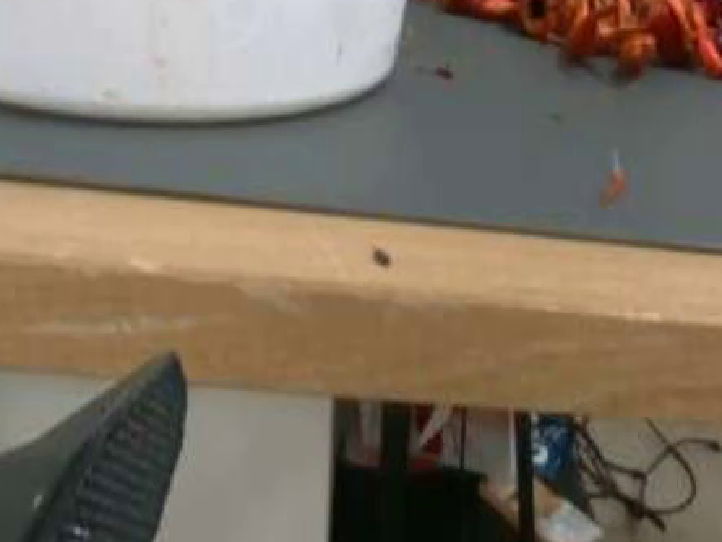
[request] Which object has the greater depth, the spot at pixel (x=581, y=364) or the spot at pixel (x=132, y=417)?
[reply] The spot at pixel (x=581, y=364)
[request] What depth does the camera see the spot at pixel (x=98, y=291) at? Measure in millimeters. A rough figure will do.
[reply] 180 mm
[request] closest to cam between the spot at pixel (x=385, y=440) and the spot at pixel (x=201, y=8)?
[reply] The spot at pixel (x=201, y=8)
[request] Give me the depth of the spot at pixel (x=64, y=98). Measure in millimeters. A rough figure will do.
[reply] 232 mm
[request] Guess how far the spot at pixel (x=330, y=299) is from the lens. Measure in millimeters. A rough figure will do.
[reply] 178 mm
